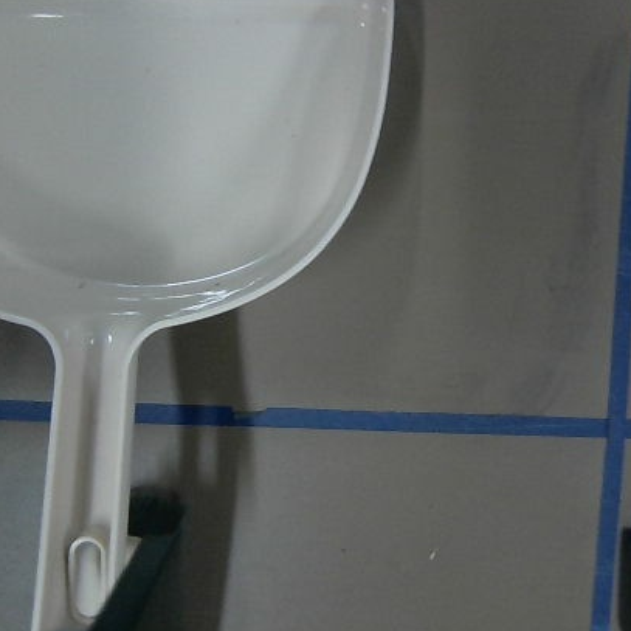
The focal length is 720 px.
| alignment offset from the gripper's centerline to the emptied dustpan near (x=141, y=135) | Left 4 in, then up 4 in |
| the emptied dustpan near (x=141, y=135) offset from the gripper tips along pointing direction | 8 in |
